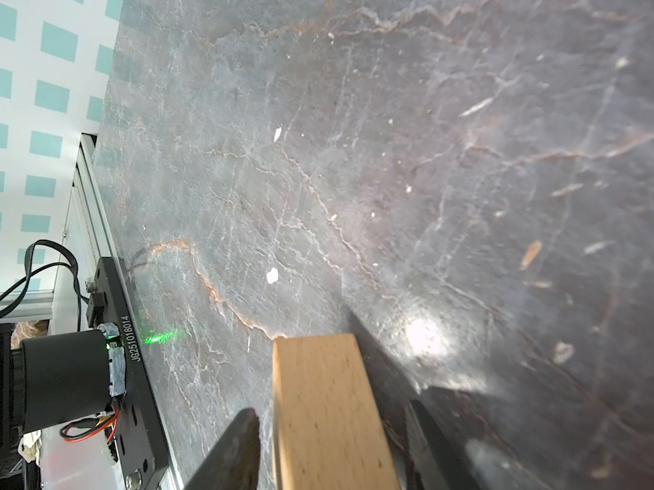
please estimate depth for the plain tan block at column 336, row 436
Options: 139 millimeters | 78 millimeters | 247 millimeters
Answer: 78 millimeters
